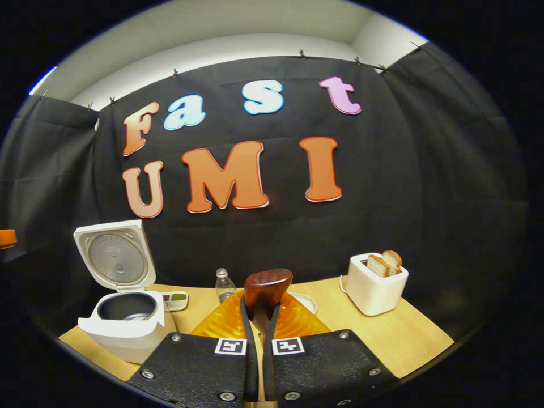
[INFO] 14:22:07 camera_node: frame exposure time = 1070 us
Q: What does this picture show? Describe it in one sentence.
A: A fisheye view shows a gripper over a light wooden table with an open white rice cooker, a bottle and a toaster holding bread, in front of a black curtain with colourful letters reading "Fast UMI".
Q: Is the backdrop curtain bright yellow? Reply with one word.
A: No
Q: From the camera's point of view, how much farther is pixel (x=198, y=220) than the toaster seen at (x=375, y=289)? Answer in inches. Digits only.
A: 14.5
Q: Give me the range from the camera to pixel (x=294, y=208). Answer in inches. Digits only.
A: 28.6
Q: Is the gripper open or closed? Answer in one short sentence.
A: The gripper looks closed, with its jaws brought together around a brown object.
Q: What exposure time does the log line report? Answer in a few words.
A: 1070 us
